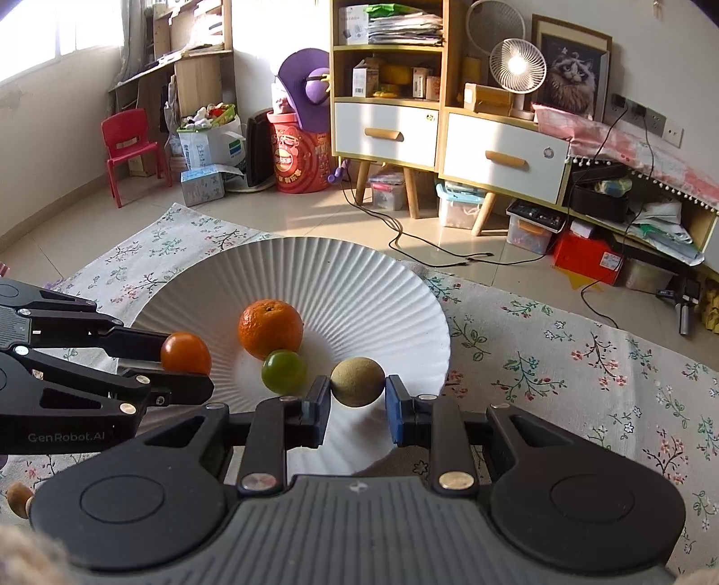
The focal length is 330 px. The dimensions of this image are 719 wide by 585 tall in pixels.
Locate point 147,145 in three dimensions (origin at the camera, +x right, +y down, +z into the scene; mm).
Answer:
(-1169, -897, 1439)

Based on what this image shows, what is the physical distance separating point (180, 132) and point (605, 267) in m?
1.796

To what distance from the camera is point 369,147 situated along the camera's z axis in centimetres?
101.4

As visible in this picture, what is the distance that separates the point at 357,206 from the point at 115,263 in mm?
960

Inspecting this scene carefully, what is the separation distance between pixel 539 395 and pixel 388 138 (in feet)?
3.169

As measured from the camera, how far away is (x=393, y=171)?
110.6cm

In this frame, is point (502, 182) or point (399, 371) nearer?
point (399, 371)

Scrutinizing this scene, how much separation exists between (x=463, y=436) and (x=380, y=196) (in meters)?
1.160

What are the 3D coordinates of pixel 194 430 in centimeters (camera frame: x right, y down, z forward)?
(-4.1, 3.2, 7.4)

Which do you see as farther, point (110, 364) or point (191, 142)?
point (191, 142)

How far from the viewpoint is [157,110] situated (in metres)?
1.459

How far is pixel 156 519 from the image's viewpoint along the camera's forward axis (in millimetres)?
37

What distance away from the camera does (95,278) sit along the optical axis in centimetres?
31.1

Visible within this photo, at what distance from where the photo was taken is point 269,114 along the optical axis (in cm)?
114.0

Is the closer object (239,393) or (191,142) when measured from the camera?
(239,393)

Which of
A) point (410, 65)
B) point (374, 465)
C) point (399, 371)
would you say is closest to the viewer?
point (374, 465)

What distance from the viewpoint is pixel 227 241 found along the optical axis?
1.172 ft

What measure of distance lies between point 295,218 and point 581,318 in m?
1.034

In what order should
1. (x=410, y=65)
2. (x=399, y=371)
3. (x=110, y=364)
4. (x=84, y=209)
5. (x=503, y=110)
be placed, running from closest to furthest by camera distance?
1. (x=399, y=371)
2. (x=110, y=364)
3. (x=503, y=110)
4. (x=410, y=65)
5. (x=84, y=209)

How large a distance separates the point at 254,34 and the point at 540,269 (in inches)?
63.56

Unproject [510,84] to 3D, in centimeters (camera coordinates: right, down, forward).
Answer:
(46.9, -67.5, 77.5)

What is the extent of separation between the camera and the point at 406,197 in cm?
114.2

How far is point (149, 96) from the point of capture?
1430mm
